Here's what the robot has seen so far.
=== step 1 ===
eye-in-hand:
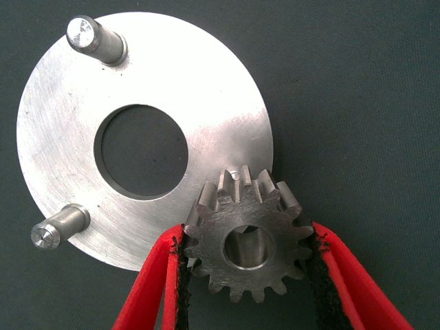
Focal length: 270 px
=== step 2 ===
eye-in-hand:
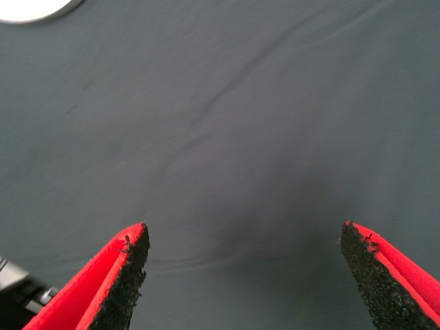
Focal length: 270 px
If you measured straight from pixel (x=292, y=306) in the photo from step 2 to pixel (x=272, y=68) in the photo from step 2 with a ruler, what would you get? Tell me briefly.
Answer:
Looks like 18.7 centimeters.
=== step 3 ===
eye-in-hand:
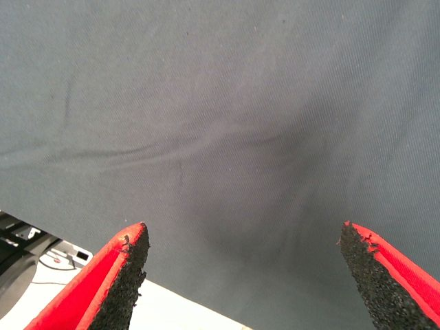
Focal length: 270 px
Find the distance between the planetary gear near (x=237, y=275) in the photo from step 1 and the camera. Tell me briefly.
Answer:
8.5 centimeters.
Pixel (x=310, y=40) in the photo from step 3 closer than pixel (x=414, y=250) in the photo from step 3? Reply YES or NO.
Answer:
YES
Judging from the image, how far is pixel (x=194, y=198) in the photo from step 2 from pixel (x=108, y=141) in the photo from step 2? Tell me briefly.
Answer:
approx 8.0 centimeters
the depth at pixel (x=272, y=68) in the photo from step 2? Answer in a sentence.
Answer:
Its depth is about 19.1 centimeters.
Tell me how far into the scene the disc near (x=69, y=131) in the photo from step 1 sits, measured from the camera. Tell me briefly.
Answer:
Roughly 13.8 centimeters.
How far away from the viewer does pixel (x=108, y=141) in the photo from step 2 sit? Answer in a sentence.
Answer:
The camera is 20.6 centimeters from pixel (x=108, y=141) in the photo from step 2.
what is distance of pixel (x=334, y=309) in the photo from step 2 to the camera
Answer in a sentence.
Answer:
It's roughly 21.1 centimeters from the lens.
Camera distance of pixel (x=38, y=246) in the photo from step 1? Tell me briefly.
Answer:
About 12.1 centimeters.
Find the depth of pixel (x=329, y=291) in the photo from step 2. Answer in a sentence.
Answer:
Pixel (x=329, y=291) in the photo from step 2 sits about 21.0 centimeters away.
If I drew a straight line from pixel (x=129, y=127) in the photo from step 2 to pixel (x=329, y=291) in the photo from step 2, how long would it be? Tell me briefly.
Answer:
Looks like 20.4 centimeters.
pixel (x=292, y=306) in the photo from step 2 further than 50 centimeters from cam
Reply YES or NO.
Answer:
NO
